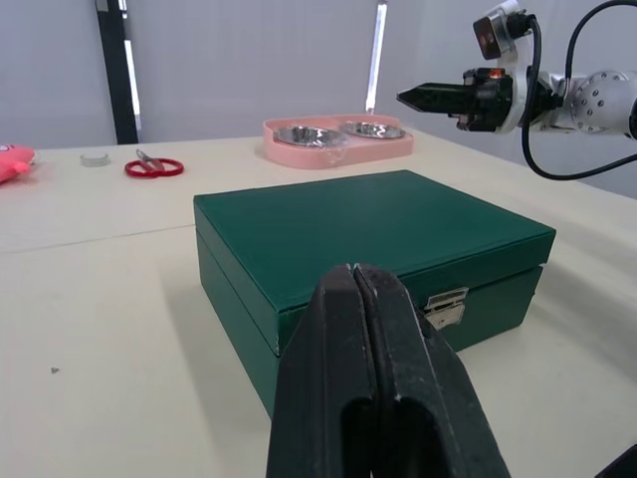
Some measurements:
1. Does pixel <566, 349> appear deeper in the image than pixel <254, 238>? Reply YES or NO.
YES
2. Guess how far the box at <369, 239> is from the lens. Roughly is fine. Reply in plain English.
Estimated at 26 centimeters.
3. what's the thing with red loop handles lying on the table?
a pair of scissors
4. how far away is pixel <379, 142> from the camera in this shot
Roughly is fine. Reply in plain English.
It's 73 centimeters away.
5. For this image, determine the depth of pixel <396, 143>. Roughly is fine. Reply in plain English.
I'd estimate 76 centimeters.
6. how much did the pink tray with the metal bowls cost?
Can't tell its price from the photo.
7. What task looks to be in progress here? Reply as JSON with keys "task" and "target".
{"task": "opening or handling a latched case", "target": "green case"}
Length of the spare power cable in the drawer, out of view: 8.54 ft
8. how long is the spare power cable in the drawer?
8.54 ft
